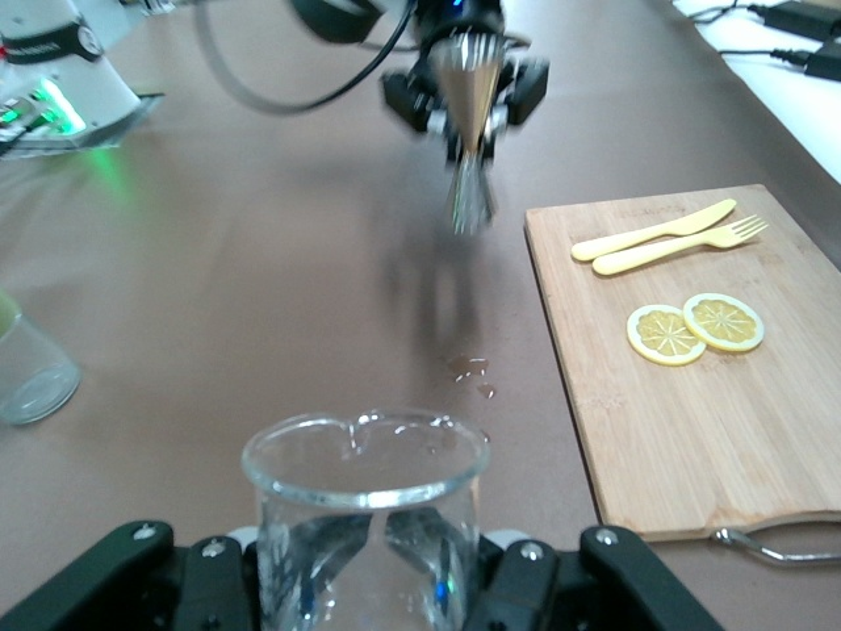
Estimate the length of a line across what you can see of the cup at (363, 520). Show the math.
Real span ≈ 4.9 cm
Edge pixels: (259, 520), (477, 520)
Apparent span = 477 - 259 = 218 px
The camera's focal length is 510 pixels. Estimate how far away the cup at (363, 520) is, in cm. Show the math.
Distance from the camera = focal length * real span / apparent span = 510 * 4.9 / 218 = 11.5 cm
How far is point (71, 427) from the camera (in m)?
0.427
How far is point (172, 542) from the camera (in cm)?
10.5
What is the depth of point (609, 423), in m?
0.347
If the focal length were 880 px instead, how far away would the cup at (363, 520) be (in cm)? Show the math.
Distance from the camera = focal length * real span / apparent span = 880 * 4.9 / 218 = 19.8 cm
